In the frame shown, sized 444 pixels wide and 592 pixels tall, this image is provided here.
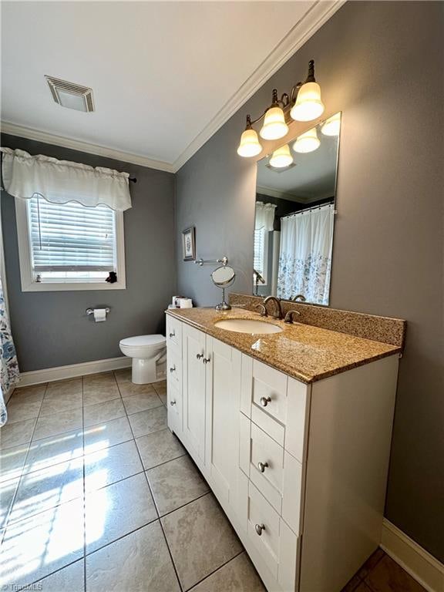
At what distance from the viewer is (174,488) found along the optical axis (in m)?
1.24

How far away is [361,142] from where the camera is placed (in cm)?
99

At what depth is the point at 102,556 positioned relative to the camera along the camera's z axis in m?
0.93

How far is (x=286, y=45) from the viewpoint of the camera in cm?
125

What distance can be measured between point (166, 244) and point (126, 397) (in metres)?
1.73

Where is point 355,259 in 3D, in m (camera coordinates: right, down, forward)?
(0.59, -0.16, 1.03)

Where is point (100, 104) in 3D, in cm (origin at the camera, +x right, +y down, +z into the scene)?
(-91, -144, 174)

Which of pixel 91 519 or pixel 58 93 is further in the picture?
pixel 58 93

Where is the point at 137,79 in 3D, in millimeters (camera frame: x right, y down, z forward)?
(-549, -1407, 1512)

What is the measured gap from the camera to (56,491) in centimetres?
122

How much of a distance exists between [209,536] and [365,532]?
636 millimetres

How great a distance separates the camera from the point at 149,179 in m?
2.67

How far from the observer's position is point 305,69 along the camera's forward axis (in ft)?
3.95

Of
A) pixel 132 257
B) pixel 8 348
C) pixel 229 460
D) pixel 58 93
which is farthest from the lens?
pixel 132 257

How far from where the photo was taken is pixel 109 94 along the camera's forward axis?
5.38ft

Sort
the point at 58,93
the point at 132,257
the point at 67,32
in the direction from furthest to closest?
the point at 132,257 → the point at 58,93 → the point at 67,32

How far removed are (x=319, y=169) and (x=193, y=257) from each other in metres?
1.53

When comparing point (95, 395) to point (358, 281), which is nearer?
point (358, 281)

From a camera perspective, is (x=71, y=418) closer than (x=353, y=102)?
No

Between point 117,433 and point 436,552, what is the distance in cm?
173

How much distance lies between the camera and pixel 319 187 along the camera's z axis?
1174 mm

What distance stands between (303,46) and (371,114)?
636 mm

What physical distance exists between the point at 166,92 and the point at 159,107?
0.17m
